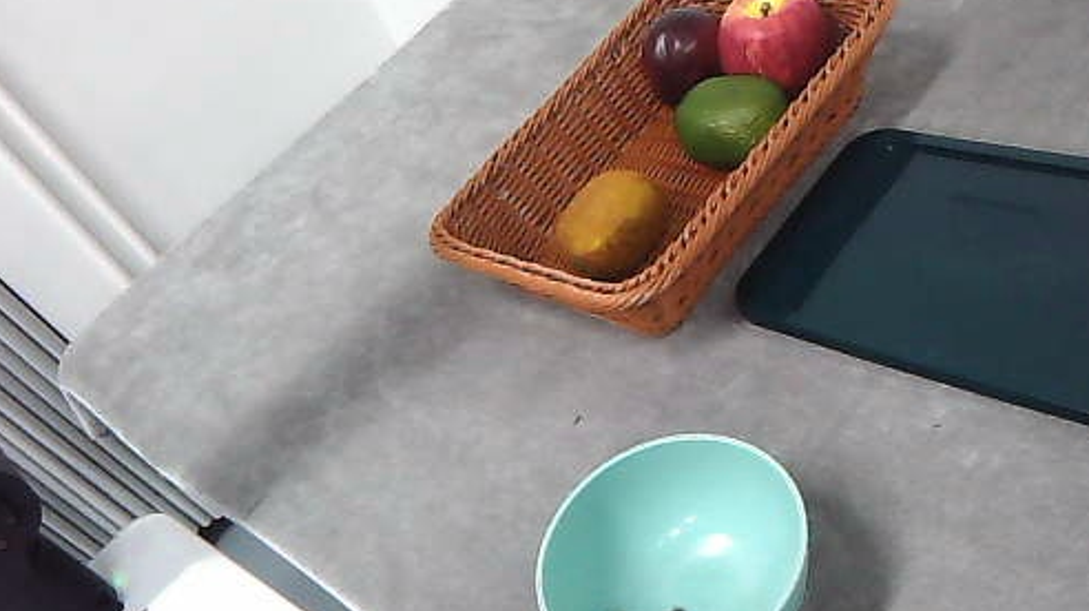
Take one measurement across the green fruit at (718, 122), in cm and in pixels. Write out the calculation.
Actual size ≈ 6.3 cm
Endpoints: (688, 155), (760, 77)
Apparent size = √((760 - 688)² + (155 - 77)²) = 106 px
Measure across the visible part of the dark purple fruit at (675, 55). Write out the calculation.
Actual size ≈ 5.3 cm
Endpoints: (642, 55), (718, 55)
Apparent size = 718 - 642 = 76 px
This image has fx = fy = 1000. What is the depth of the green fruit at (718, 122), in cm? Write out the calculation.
Depth = focal length · actual size / apparent size = 1000 · 6.3 / 106 = 59.4 cm
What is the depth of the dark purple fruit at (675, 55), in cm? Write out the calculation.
Depth = focal length · actual size / apparent size = 1000 · 5.3 / 76 = 69.7 cm
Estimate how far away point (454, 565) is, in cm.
52.6
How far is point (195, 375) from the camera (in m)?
0.72
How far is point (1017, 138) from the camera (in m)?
0.58
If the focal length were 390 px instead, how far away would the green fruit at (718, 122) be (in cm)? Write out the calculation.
Depth = focal length · actual size / apparent size = 390 · 6.3 / 106 = 23.2 cm
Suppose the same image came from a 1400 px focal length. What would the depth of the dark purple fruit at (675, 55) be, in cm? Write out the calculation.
Depth = focal length · actual size / apparent size = 1400 · 5.3 / 76 = 97.6 cm
